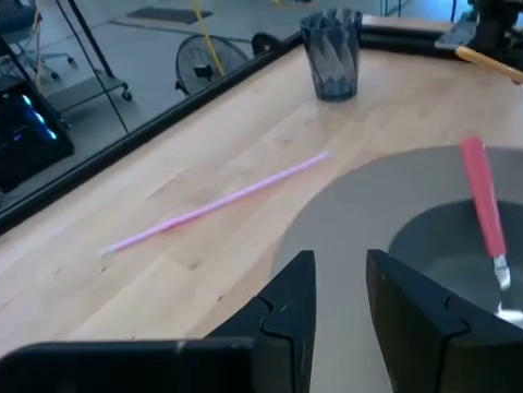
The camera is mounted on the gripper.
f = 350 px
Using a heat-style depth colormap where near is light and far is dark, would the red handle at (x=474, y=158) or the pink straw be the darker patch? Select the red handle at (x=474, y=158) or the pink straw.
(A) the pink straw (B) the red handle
A
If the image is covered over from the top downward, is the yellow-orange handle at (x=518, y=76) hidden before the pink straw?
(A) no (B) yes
B
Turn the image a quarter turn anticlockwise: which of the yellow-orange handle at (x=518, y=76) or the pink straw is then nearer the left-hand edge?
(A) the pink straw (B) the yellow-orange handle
B
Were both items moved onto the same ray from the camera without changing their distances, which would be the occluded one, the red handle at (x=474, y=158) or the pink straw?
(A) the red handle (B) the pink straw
B
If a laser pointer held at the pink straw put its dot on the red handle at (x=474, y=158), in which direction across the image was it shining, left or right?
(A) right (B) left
A
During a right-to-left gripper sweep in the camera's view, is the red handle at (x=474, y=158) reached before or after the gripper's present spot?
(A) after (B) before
B
